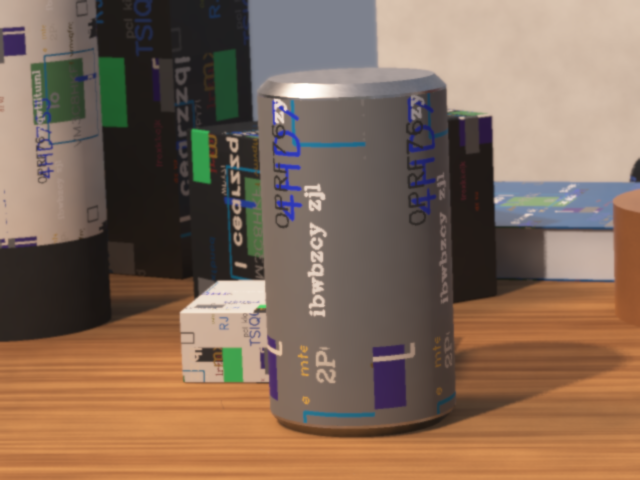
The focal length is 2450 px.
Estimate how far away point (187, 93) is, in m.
1.16
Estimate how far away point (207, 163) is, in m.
1.05
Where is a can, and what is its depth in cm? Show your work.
Pixel: (357, 250)
Edge pixels: (350, 68), (364, 436)
Apparent size = √((364 − 350)² + (436 − 68)²) = 368 px
Actual size ≈ 13.0 cm
Distance = focal length × actual size / apparent size = 2450 × 13.0 / 368 = 86.5 cm
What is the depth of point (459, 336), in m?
1.01
